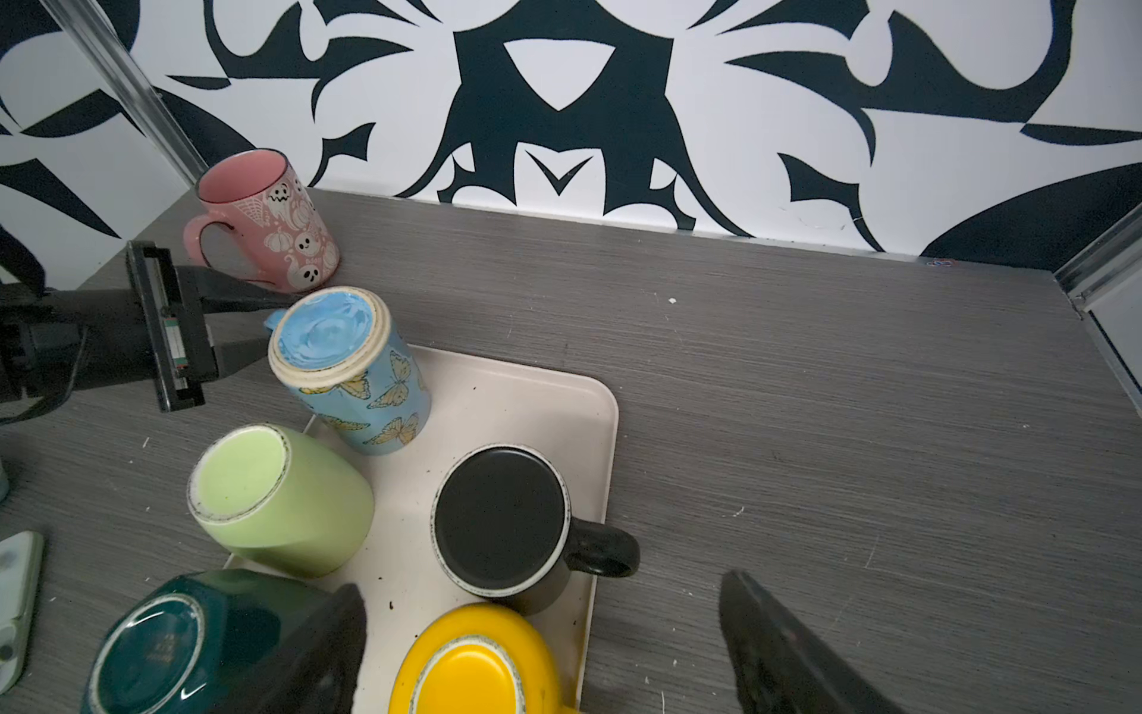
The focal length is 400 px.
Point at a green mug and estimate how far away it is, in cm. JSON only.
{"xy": [278, 494], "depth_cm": 23.4}
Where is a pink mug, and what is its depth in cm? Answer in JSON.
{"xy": [265, 222], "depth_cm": 39.2}
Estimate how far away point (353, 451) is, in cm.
35.3
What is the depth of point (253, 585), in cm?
22.1
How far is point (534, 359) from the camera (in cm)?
40.2
